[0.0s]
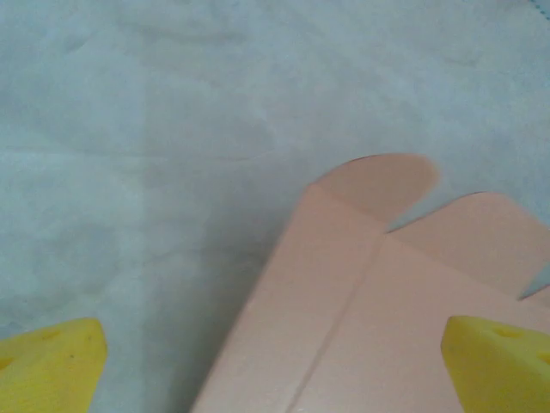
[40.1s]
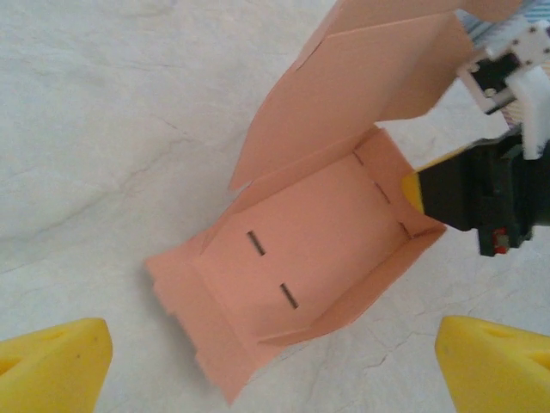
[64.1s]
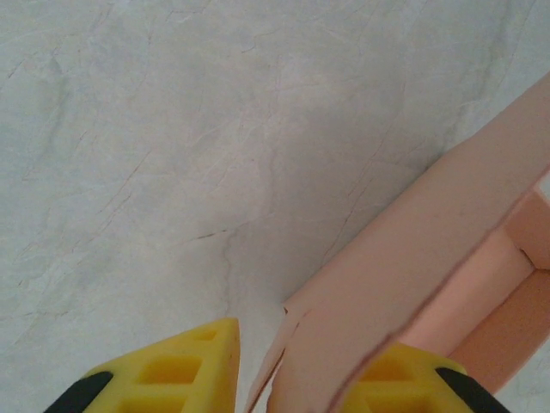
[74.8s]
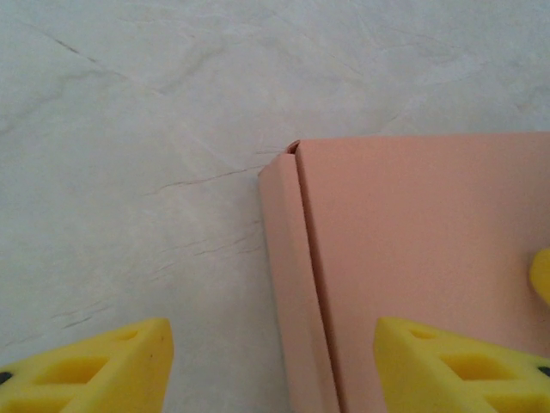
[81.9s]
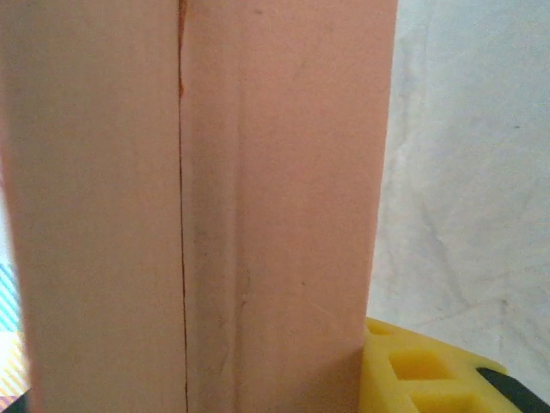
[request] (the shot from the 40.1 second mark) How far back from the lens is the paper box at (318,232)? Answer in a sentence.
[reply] That's 28.4 cm.
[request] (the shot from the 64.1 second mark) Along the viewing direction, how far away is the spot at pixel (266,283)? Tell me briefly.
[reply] Maybe 20.9 cm.
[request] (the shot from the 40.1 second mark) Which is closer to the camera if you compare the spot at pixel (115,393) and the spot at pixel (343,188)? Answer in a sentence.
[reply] The spot at pixel (115,393) is closer to the camera.
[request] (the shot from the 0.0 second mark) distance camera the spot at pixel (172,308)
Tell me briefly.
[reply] 14.9 cm, roughly.
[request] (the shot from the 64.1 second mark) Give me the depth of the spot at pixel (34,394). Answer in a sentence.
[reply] The spot at pixel (34,394) sits about 18.8 cm away.
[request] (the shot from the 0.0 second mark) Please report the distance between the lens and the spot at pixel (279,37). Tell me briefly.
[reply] Maybe 19.5 cm.
